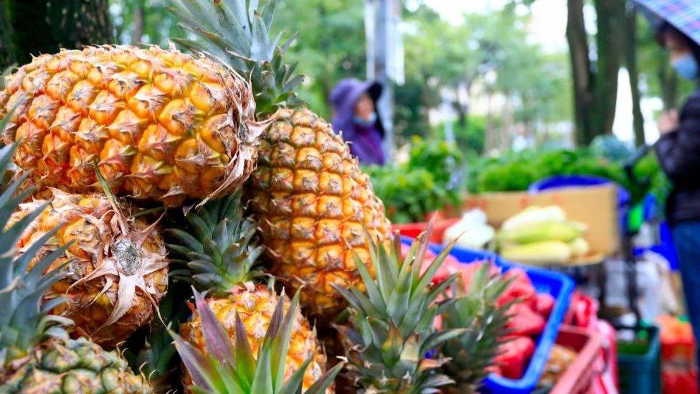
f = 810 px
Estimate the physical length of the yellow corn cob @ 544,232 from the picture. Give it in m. The span of the yellow corn cob @ 544,232 along its longest direction is 0.21 m.
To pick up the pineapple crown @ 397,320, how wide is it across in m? For the pineapple crown @ 397,320, the width is 0.14 m.
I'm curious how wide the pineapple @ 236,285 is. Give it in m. To fit around the pineapple @ 236,285, the fingers should spread 0.11 m.
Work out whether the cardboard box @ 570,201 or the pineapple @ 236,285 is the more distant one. Between the cardboard box @ 570,201 and the pineapple @ 236,285, the object deeper in the scene is the cardboard box.
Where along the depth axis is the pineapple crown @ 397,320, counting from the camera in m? The depth at the pineapple crown @ 397,320 is 0.91 m.
